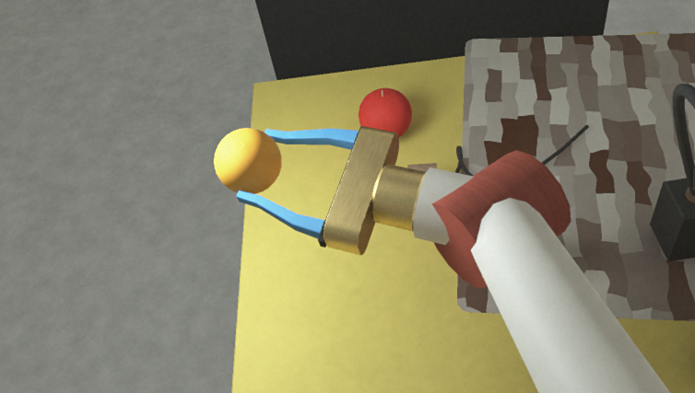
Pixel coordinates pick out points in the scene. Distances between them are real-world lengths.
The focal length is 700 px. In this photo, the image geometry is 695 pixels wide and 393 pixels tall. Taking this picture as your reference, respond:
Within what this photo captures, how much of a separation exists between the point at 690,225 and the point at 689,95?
0.930 ft

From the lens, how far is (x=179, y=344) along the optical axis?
73.36 inches

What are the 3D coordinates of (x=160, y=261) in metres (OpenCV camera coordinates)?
(-0.544, 0.191, 2.052)

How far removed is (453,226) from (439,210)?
2.1 centimetres

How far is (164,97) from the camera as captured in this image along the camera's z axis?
253.7 centimetres

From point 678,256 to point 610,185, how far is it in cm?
14.0

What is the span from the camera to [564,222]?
635 millimetres

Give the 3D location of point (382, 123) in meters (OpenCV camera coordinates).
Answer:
(0.051, -0.105, 1.016)

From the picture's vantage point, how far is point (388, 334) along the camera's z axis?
2.807 feet

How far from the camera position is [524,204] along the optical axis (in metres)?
0.606

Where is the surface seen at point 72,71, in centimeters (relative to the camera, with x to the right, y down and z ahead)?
(-106.0, -48.3, 271.2)

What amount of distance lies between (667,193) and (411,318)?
341mm

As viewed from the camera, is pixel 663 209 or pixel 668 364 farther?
pixel 663 209

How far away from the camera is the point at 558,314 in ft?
1.519

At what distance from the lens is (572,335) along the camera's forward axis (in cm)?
44.1

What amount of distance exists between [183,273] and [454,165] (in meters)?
1.204

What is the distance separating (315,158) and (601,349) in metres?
0.687

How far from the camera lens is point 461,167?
101.0cm

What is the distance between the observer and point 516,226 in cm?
56.8
